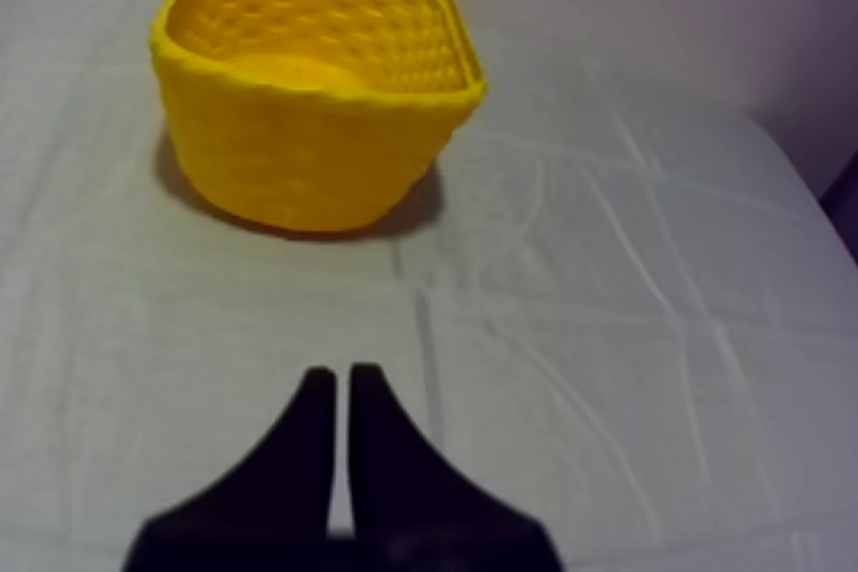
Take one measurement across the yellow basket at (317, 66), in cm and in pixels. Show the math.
Real size: about 15.8 cm
Opposite edges: (164, 100), (479, 100)
Size in pixels = 479 - 164 = 315 px
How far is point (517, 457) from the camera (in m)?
0.29
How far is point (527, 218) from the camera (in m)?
0.42
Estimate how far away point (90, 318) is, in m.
0.28
